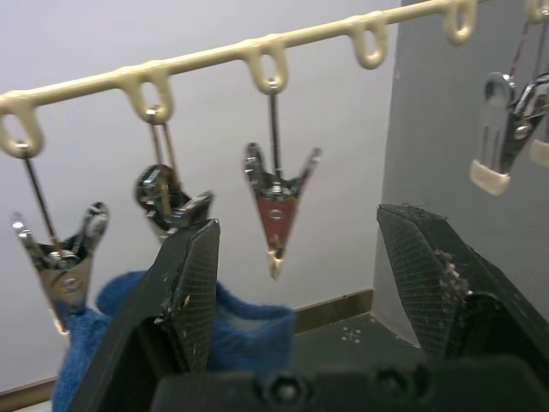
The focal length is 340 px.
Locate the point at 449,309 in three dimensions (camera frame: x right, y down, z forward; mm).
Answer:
(34, 21, 68)

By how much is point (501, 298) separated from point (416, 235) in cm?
2.2

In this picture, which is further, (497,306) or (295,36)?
(295,36)

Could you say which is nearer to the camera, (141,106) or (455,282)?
(455,282)

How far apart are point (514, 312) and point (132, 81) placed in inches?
5.70

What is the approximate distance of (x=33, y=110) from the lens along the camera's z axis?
12.8cm

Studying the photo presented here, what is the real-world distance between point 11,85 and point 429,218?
763 mm

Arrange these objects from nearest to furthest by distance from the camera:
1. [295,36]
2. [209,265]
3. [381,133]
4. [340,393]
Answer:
1. [340,393]
2. [209,265]
3. [295,36]
4. [381,133]

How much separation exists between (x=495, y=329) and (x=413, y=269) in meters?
0.023

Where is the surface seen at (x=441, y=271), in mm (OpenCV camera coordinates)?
(33, 14, 70)

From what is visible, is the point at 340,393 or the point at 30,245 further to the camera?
the point at 30,245

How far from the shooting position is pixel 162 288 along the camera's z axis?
0.222ft

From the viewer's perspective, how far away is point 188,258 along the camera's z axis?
7.6 cm

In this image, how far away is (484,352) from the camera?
0.066 meters

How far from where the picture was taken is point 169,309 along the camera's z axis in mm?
64

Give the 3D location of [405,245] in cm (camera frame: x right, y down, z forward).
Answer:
(3.2, 1.1, 8.7)

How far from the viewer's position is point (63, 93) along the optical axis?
0.421 feet

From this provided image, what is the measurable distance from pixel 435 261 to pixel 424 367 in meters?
0.024

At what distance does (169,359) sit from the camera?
6.7 cm

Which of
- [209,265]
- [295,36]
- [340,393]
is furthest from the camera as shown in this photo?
[295,36]

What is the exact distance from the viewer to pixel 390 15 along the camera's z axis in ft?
0.451

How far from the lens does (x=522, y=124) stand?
17.4 cm
